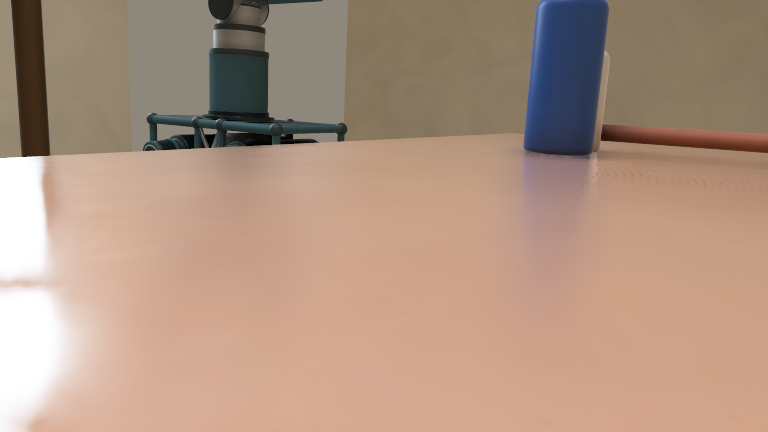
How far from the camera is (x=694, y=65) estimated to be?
12.376 ft

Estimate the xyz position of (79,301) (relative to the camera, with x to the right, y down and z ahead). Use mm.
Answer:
(-66, 19, 127)

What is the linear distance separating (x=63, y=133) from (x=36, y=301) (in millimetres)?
3434

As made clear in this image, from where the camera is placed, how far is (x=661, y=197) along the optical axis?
13.29 inches

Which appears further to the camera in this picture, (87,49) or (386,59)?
(386,59)

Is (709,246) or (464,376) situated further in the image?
(709,246)

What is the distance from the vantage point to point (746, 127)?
3.667 m

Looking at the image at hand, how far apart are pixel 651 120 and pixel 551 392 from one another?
14.101ft

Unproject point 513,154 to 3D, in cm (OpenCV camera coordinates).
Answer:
(13.3, -6.3, 59.9)

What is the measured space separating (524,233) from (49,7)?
11.220 feet

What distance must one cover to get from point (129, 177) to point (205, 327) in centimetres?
22.1

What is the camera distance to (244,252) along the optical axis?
174 millimetres

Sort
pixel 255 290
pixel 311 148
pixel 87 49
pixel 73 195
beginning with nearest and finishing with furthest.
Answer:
pixel 255 290
pixel 73 195
pixel 311 148
pixel 87 49

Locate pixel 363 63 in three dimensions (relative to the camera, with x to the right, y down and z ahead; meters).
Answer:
(-0.179, -1.334, 5.110)

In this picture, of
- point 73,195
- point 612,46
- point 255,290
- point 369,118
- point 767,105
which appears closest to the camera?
point 255,290

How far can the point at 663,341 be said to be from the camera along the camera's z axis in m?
0.122

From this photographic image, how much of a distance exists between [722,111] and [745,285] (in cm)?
416.5

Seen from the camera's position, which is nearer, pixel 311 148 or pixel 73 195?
pixel 73 195

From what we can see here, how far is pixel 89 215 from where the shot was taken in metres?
0.213

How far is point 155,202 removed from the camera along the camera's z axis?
24.4cm

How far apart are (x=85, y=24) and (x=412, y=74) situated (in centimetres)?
253.5

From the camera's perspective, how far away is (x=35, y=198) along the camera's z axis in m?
0.240

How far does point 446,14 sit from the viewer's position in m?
4.635
